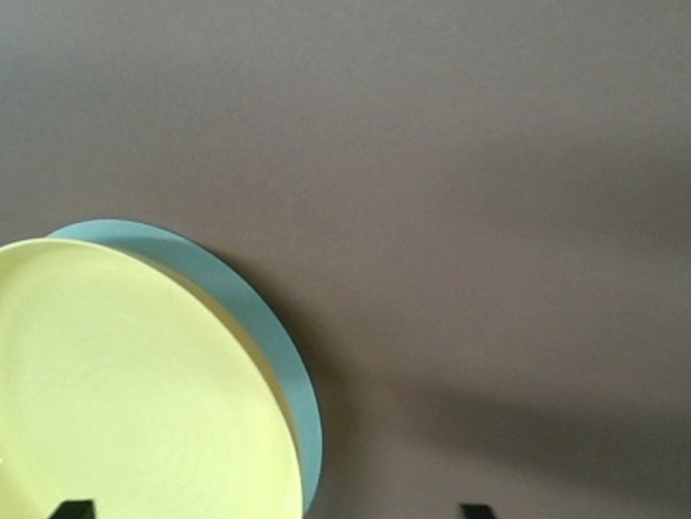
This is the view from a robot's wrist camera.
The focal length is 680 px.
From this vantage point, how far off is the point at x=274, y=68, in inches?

9.5in

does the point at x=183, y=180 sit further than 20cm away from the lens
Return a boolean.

true

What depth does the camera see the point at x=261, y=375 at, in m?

0.235m

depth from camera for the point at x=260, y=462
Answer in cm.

27.0cm

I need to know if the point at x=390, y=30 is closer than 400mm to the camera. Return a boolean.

true

